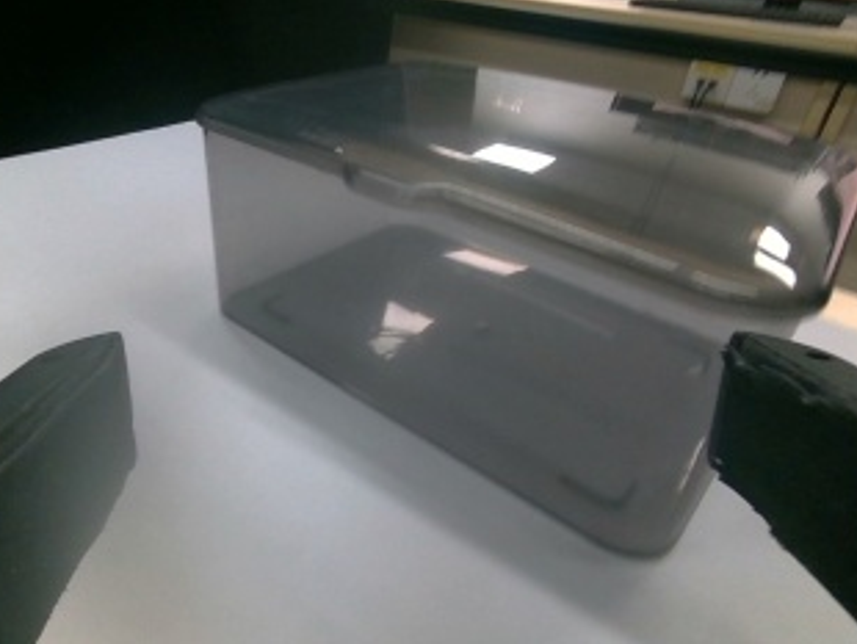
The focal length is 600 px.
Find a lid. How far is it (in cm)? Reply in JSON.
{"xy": [711, 200], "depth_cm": 17.6}
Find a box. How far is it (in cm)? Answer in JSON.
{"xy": [507, 239], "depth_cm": 17.3}
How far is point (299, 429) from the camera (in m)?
0.235
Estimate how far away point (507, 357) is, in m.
0.190
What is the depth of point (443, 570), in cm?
18.6
